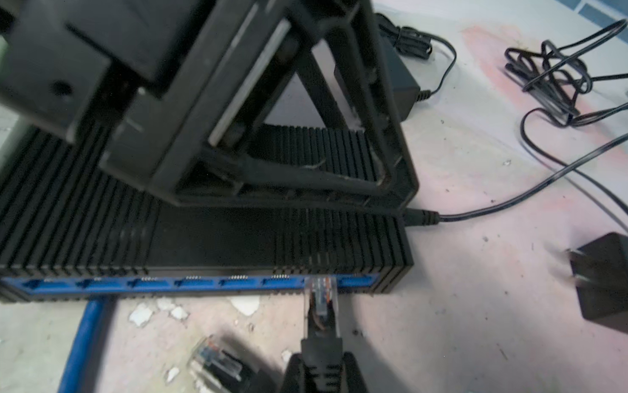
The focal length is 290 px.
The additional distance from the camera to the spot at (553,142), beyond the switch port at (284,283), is 9.0 cm.
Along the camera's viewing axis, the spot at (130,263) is 9.0 cm out.
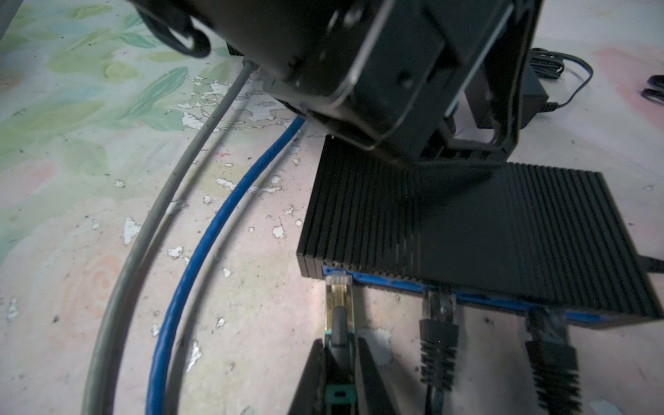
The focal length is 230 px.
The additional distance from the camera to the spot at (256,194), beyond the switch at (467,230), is 3.6 cm.
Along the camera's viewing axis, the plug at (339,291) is 9.9 cm out.
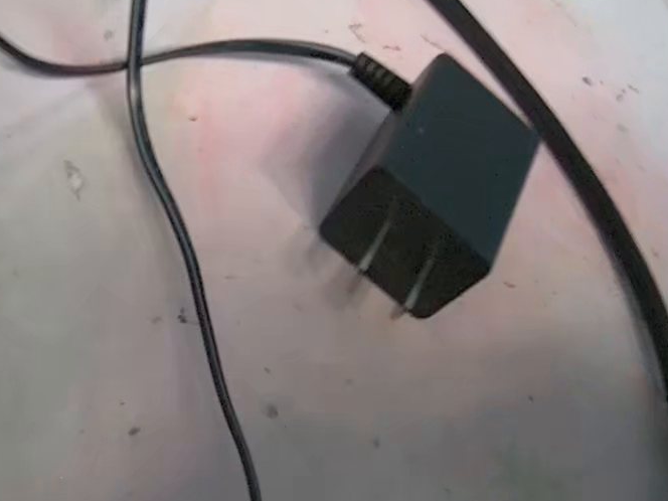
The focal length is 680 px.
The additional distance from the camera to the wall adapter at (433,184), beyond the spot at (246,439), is 2.7 cm.
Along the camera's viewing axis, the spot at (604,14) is 31.5 cm out.
